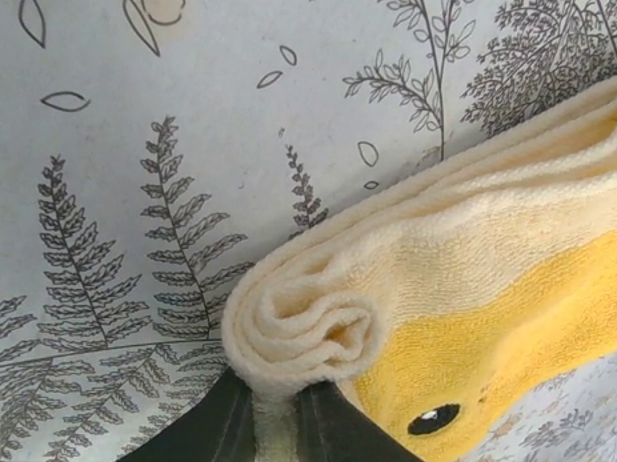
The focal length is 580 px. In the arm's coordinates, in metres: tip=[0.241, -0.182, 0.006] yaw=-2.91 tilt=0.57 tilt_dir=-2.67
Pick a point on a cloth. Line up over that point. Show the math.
Cloth: at (529, 256)
Where the gripper would land: (266, 351)
Error right in the picture ≈ 0.071 m
Error up in the picture ≈ 0.017 m
Picture right, in the arm's axes = (cos(yaw), sin(yaw)) = (cos(-2.91), sin(-2.91)) = (-0.973, -0.230)
Picture up, in the arm's axes = (-sin(yaw), cos(yaw)) = (0.230, -0.973)
Move = error right × picture right + error up × picture up = 0.071 × (-0.973, -0.230) + 0.017 × (0.230, -0.973) = (-0.065, -0.033) m
Target = tip + move = (0.241, -0.182) + (-0.065, -0.033) = (0.176, -0.215) m
Distance to move = √((-0.065)² + (-0.033)²) = 0.073 m
Lined up already (within 0.02 m)? 0.073 ≥ 0.02, so no
